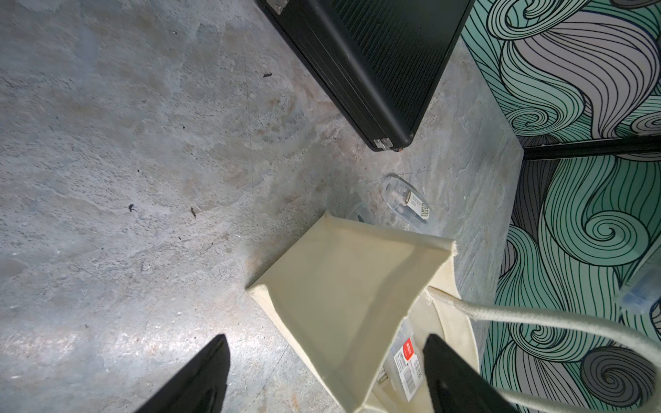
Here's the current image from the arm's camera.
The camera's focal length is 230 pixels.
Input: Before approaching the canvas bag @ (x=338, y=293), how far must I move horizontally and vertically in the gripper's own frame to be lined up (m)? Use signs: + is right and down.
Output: 0.010, 0.047
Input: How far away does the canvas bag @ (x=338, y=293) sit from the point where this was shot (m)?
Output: 0.180
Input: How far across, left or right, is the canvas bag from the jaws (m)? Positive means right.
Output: 0.010
